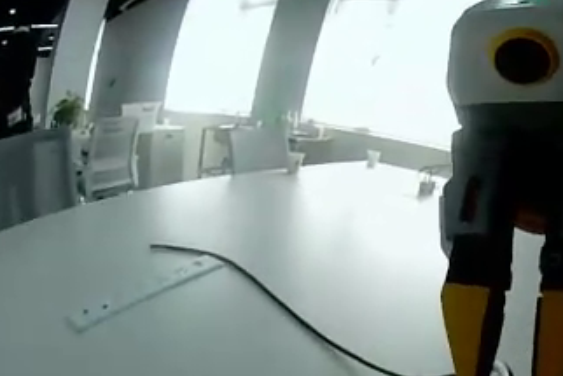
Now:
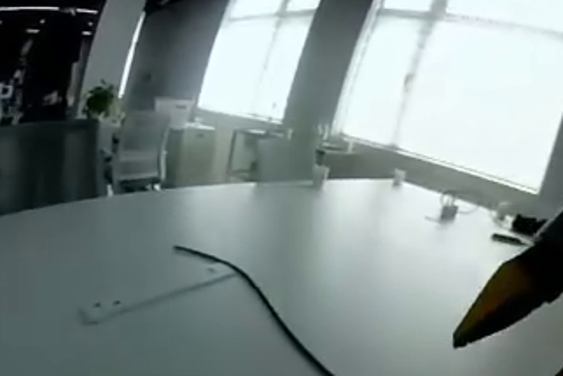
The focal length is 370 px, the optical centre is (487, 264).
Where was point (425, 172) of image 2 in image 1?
[400, 151]
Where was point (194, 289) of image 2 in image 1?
[184, 283]
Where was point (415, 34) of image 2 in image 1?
[380, 14]
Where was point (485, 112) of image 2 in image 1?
hidden
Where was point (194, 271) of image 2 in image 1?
[180, 267]
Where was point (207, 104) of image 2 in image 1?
[173, 104]
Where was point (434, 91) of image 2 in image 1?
[402, 70]
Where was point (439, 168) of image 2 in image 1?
[414, 147]
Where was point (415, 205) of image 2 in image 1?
[392, 183]
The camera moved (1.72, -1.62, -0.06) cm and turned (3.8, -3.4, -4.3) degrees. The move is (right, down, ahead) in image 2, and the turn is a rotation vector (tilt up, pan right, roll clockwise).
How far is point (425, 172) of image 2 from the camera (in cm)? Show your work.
In image 1: (400, 151)
Lens distortion: too large to triangulate
Depth by eye ≈ 278.9 cm
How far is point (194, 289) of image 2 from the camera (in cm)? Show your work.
In image 1: (184, 283)
Lens distortion: too large to triangulate
Depth by eye ≈ 43.5 cm
